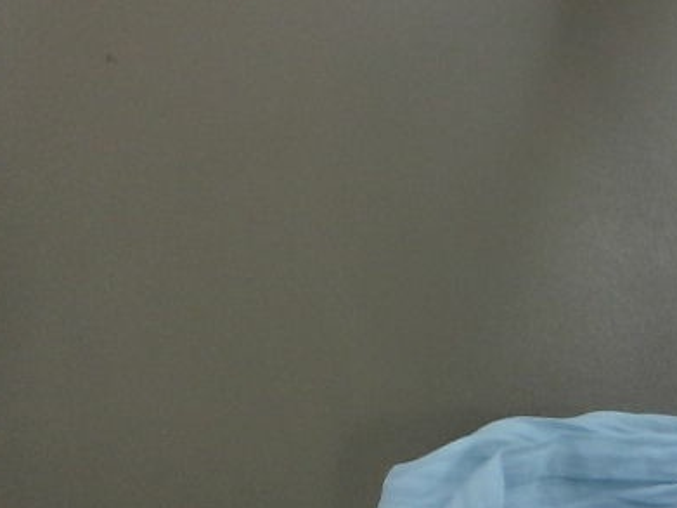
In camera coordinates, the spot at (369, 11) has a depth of 14 inches.
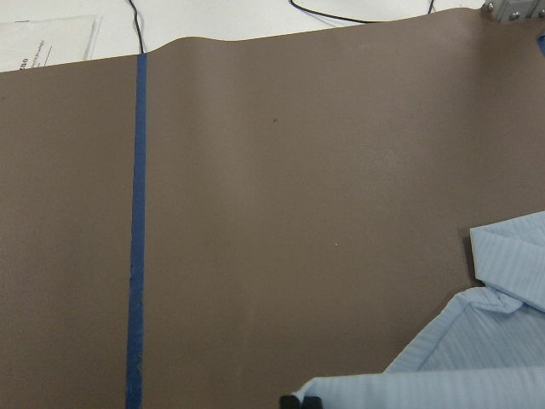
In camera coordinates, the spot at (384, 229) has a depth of 12 inches.
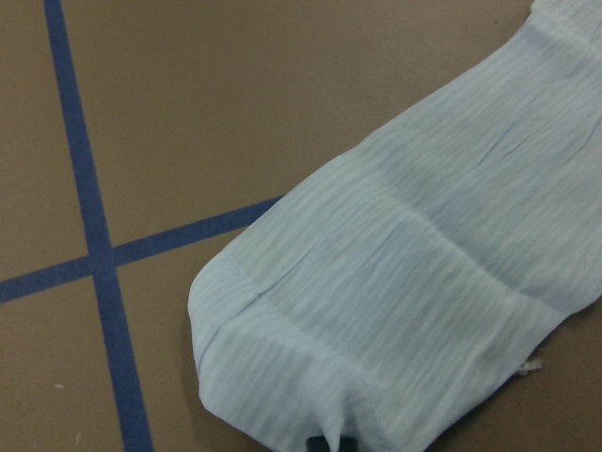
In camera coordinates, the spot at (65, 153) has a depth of 8 inches.
